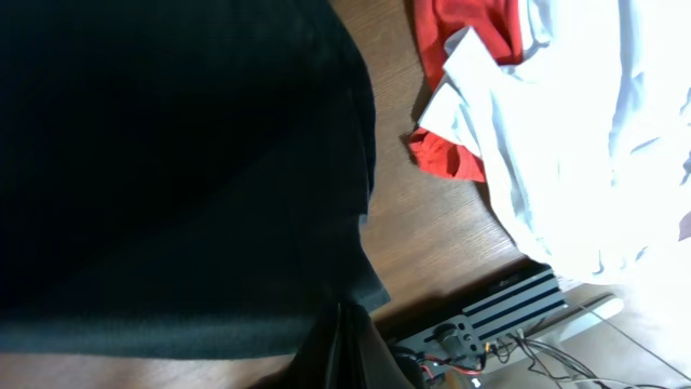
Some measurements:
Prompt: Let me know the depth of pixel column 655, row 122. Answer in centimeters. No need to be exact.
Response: 31 cm

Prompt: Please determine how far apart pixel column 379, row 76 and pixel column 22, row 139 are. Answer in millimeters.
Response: 305 mm

